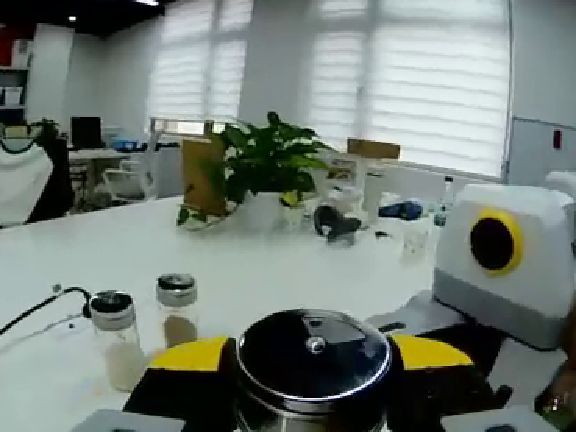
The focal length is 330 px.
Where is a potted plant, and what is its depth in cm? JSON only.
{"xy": [269, 159], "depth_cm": 93.2}
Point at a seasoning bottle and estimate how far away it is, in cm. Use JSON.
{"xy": [175, 287], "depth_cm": 36.9}
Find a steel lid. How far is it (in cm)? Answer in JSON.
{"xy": [308, 361], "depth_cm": 8.8}
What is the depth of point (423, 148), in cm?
239.1
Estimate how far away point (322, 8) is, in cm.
262.7
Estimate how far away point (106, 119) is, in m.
4.48
